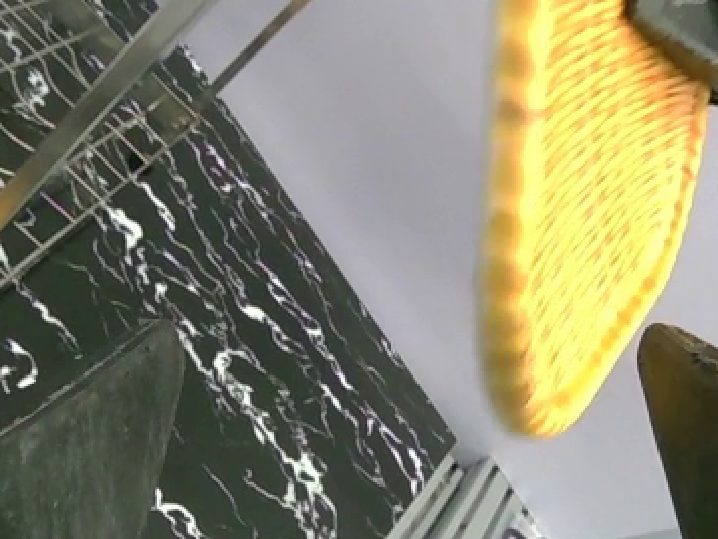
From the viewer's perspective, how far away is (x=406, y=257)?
898 millimetres

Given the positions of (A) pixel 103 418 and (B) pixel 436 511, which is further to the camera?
(B) pixel 436 511

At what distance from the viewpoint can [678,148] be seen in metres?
0.280

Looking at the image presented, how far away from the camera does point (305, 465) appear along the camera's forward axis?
68.0 centimetres

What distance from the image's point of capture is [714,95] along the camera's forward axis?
286 millimetres

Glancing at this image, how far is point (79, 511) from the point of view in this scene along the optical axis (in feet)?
0.355

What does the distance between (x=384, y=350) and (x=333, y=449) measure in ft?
0.588

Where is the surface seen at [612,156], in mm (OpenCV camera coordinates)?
(80, -36, 240)

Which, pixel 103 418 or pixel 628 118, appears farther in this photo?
pixel 628 118

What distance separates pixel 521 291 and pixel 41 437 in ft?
0.275

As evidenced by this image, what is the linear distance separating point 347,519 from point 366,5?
52.9 cm

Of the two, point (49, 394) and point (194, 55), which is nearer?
point (49, 394)

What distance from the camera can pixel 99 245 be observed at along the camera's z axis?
2.108 feet

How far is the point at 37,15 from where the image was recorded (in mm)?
742

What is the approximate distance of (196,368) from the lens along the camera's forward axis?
647mm

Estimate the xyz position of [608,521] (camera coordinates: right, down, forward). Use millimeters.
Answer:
(283, 286, 876)
